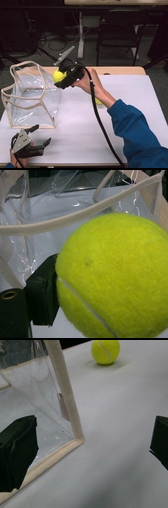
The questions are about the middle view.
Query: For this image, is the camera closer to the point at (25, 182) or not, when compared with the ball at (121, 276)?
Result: No.
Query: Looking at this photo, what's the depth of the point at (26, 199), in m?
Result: 0.340 meters.
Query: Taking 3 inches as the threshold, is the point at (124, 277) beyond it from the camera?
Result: No.
